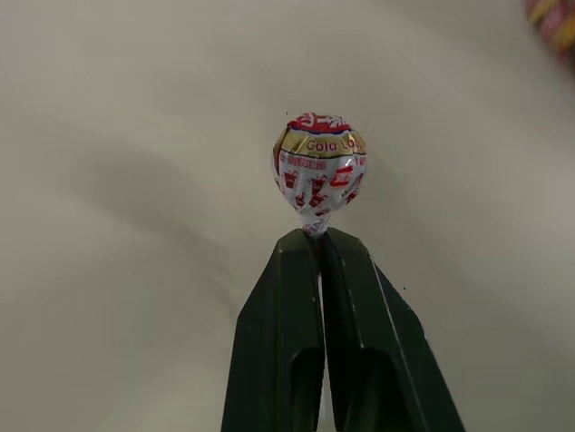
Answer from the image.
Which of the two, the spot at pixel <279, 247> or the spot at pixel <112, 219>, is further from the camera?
the spot at pixel <112, 219>
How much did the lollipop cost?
Can't tell from the photo.
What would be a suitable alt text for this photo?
A dark two-fingered gripper holds a wrapped lollipop above a pale surface.
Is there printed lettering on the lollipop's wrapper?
Yes, the wrapper has lettering printed on it.
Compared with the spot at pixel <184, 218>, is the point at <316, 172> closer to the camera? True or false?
true
